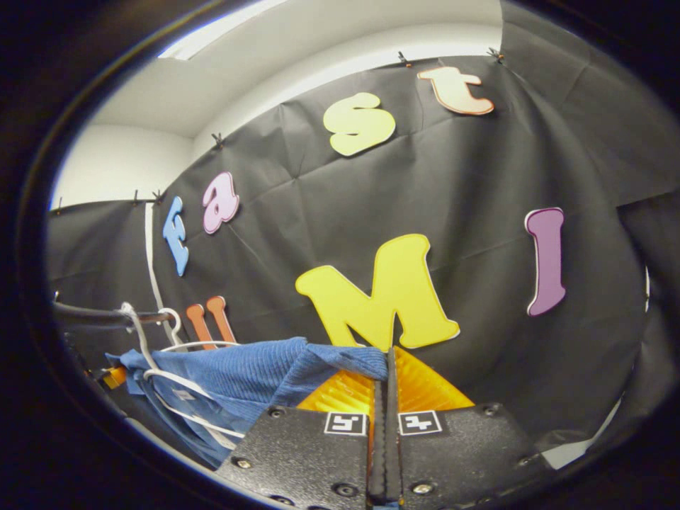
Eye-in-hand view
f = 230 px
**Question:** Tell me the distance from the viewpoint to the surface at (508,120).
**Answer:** 38.9cm

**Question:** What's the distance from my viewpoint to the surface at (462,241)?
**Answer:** 45.4cm

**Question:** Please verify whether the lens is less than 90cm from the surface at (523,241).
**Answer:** yep

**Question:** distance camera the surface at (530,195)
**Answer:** 37.9cm

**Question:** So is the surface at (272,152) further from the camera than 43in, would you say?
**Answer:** nope

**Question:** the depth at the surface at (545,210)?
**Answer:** 35.7cm

